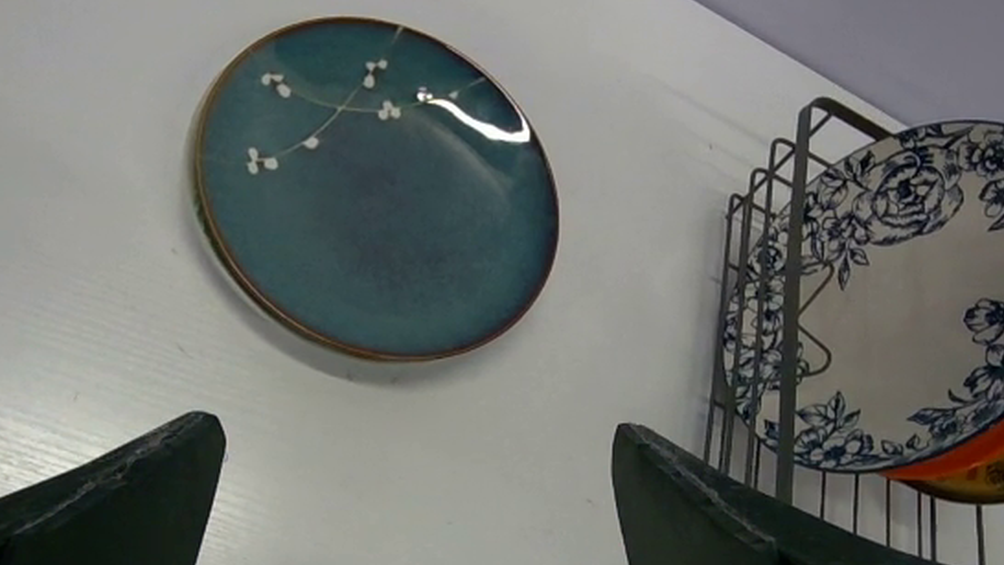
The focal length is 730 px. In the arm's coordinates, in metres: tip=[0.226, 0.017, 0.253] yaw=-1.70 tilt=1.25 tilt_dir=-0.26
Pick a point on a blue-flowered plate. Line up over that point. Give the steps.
Blue-flowered plate: pixel (916, 227)
Where the gripper would land: (248, 537)
Error right in the picture ~ 0.332 m
Error up in the picture ~ 0.172 m
Picture right, in the arm's axes = (cos(yaw), sin(yaw)) = (cos(-1.70), sin(-1.70)) = (-0.129, -0.992)
Picture up, in the arm's axes = (-sin(yaw), cos(yaw)) = (0.992, -0.129)
Move = error right * picture right + error up * picture up = 0.332 * (-0.129, -0.992) + 0.172 * (0.992, -0.129) = (0.128, -0.352) m
Target = tip + move = (0.226, 0.017) + (0.128, -0.352) = (0.354, -0.335) m
Length of the move = sqrt(0.128**2 + (-0.352)**2) = 0.375 m
Already lined up (within 0.02 m)? 0.375 >= 0.02, so no
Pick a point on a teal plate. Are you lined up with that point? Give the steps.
Teal plate: pixel (377, 192)
Where the gripper would land: (248, 537)
Error right in the picture ~ 0.053 m
Error up in the picture ~ 0.198 m
Picture right, in the arm's axes = (cos(yaw), sin(yaw)) = (cos(-1.70), sin(-1.70)) = (-0.129, -0.992)
Picture up, in the arm's axes = (-sin(yaw), cos(yaw)) = (0.992, -0.129)
Move = error right * picture right + error up * picture up = 0.053 * (-0.129, -0.992) + 0.198 * (0.992, -0.129) = (0.190, -0.078) m
Target = tip + move = (0.226, 0.017) + (0.190, -0.078) = (0.416, -0.061) m
Length of the move = sqrt(0.190**2 + (-0.078)**2) = 0.205 m
Lined up (within 0.02 m)? 0.205 >= 0.02, so no
